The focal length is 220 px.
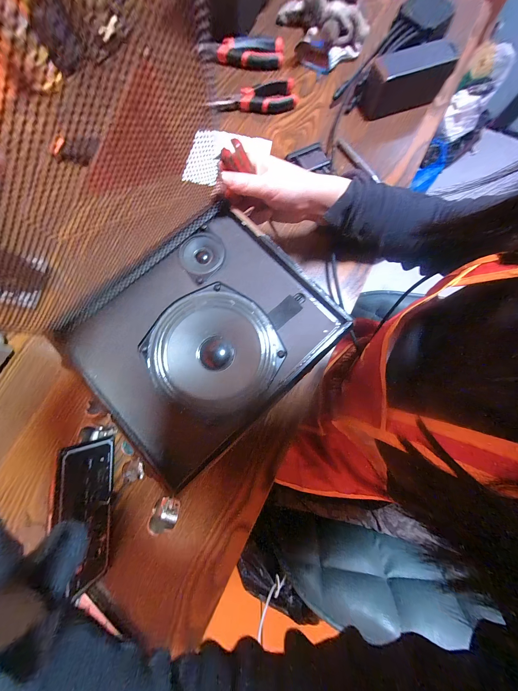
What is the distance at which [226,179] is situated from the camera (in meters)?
0.216

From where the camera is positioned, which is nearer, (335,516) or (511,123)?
(335,516)

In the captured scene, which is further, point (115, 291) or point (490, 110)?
point (490, 110)

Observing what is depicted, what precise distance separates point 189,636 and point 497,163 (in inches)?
78.84

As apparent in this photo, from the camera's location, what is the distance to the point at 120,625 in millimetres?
240

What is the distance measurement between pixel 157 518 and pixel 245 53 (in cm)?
73.6

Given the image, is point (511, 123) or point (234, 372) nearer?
point (234, 372)

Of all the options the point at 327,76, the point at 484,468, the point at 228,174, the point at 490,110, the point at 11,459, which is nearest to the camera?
the point at 484,468

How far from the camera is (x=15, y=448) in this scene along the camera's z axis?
0.283 metres

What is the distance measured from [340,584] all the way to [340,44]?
971 millimetres

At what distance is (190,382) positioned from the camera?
0.220 metres

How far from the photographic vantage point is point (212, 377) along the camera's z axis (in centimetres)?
22.7

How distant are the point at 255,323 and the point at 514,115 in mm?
1688

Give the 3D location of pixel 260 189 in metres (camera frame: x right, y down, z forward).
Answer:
(0.002, -0.164, 0.229)

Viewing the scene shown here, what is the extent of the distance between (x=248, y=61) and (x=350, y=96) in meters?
0.195

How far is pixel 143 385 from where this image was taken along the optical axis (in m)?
0.212

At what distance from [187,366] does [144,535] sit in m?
0.216

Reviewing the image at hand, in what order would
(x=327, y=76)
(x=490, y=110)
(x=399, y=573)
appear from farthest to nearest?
(x=490, y=110) > (x=399, y=573) > (x=327, y=76)

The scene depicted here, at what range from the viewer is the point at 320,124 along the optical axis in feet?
1.224

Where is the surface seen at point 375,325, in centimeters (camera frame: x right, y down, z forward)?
(26.5, -4.5, 49.5)

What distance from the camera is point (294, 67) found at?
39.1 centimetres

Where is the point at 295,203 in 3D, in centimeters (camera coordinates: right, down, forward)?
(4.1, -16.1, 24.9)

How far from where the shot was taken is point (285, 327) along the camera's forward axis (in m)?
0.228
